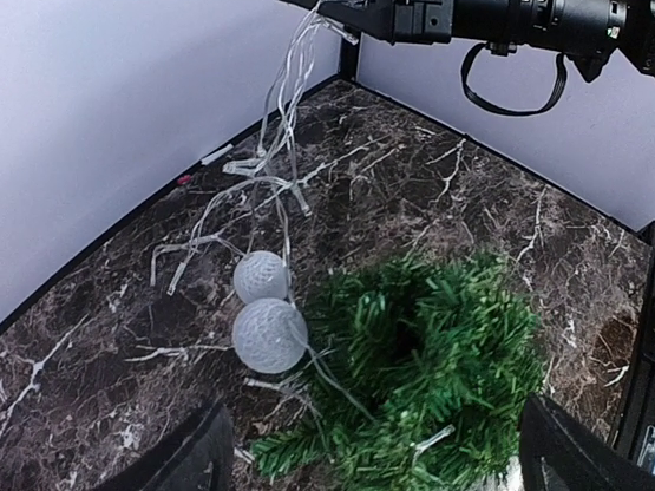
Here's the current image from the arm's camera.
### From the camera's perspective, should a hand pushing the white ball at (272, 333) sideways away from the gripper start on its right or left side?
Right

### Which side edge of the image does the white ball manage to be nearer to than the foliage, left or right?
Left

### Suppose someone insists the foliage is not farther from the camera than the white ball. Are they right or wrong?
Right

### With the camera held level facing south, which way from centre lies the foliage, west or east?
West

